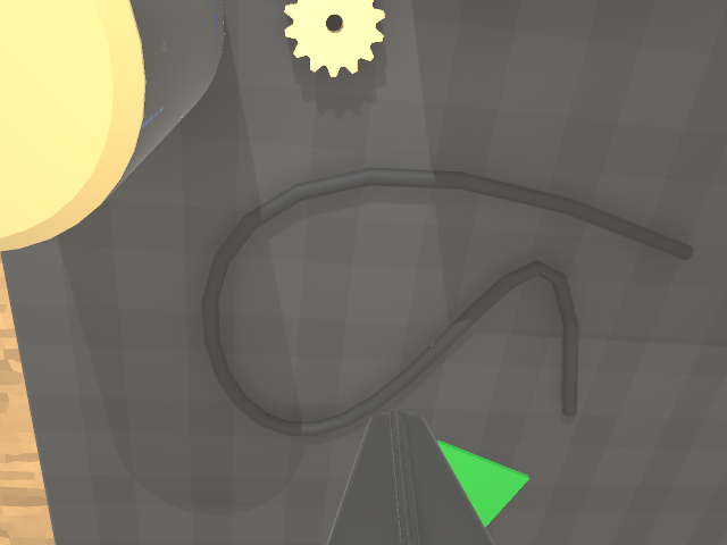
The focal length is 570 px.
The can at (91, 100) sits 9.7 centimetres from the camera.
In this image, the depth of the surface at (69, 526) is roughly 29.3 centimetres.
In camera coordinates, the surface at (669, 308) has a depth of 26.1 centimetres.
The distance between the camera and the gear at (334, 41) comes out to 18.8 centimetres.
